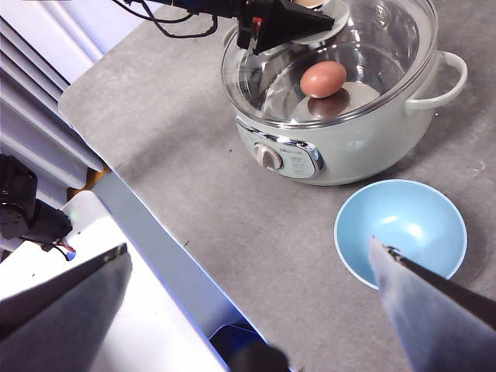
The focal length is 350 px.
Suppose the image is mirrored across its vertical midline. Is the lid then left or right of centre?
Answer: left
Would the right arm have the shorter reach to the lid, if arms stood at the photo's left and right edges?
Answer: yes
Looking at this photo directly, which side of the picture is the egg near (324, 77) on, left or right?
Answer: right
